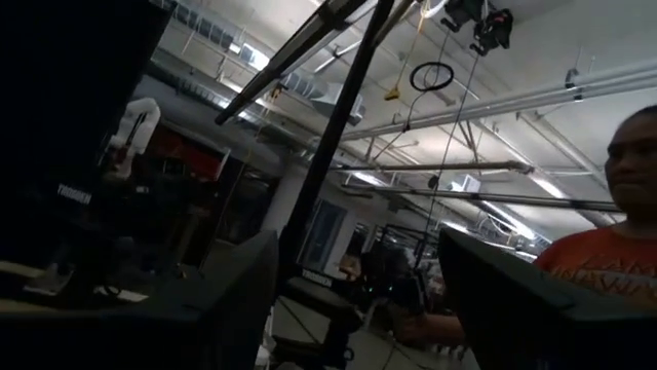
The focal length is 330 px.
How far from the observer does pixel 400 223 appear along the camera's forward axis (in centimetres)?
529.4

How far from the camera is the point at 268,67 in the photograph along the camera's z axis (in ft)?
8.133

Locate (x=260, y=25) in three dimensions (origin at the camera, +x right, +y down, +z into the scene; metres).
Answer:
(-0.702, -1.620, 3.286)

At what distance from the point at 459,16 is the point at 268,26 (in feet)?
5.848

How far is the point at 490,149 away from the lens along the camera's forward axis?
14.914 ft

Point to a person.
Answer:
[616, 236]

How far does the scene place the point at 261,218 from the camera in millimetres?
4886

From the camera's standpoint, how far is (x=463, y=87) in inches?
138.33

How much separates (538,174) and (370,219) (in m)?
2.346

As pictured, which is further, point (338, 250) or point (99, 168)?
point (338, 250)

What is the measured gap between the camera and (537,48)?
265.5cm

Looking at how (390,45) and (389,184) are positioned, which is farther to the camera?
(389,184)

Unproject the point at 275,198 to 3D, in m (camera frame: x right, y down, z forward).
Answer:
(-0.824, 0.157, 4.976)

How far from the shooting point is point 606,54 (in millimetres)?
2431

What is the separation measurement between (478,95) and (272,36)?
2258 mm

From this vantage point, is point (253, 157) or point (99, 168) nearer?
point (99, 168)

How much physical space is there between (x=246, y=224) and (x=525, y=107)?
12.201 feet

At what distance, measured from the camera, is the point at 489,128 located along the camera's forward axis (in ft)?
13.543
